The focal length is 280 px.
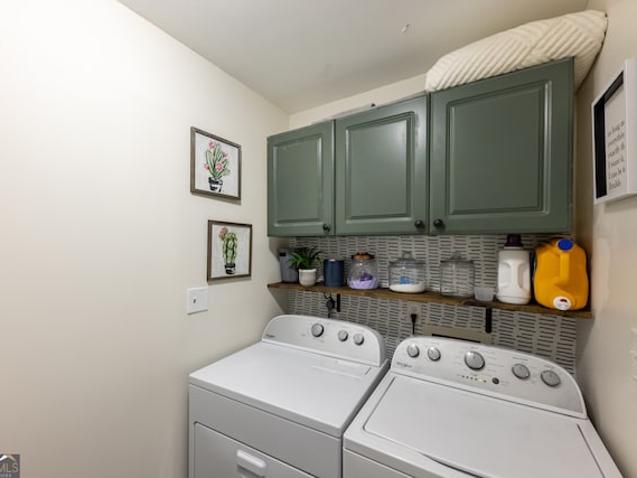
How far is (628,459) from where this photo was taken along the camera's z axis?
2.53 feet

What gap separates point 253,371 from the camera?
1317 mm

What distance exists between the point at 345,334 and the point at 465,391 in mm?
572

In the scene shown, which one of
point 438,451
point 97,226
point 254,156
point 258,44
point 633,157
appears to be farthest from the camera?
point 254,156

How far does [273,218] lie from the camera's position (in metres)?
1.73

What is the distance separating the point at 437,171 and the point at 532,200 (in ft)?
1.15

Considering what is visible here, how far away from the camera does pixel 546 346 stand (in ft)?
4.27

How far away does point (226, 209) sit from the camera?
5.01 feet

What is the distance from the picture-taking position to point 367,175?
140cm

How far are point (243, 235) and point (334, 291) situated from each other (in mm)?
613

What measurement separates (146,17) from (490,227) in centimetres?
166

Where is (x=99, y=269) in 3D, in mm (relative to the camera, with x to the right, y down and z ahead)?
(-830, 114, 1017)

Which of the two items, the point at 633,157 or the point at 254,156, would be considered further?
the point at 254,156

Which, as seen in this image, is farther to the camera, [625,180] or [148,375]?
[148,375]

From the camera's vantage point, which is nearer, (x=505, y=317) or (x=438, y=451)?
(x=438, y=451)

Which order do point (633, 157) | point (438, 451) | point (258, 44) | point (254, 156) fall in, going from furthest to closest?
point (254, 156)
point (258, 44)
point (438, 451)
point (633, 157)

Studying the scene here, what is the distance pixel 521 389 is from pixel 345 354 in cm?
73

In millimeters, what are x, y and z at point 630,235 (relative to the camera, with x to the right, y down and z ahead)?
(806, -9, 762)

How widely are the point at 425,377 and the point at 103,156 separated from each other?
160 centimetres

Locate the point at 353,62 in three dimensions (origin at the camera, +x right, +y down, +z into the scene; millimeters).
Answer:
(173, -909, 1447)

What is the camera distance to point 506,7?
43.8 inches

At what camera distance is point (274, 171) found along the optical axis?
1720 mm

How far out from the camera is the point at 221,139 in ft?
4.82
